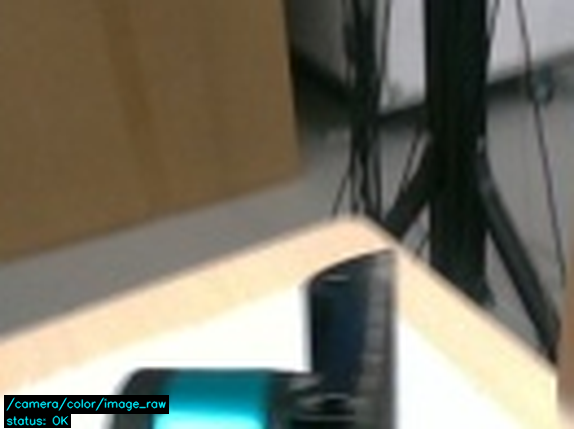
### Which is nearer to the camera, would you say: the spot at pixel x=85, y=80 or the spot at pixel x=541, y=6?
spot at pixel x=85, y=80

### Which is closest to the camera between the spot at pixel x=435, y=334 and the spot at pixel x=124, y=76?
spot at pixel x=435, y=334

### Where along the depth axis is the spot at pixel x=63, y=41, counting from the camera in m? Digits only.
1.99

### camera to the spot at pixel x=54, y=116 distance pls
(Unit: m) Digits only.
2.05

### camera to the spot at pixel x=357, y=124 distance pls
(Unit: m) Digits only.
1.64

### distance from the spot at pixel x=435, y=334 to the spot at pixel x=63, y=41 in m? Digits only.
1.44

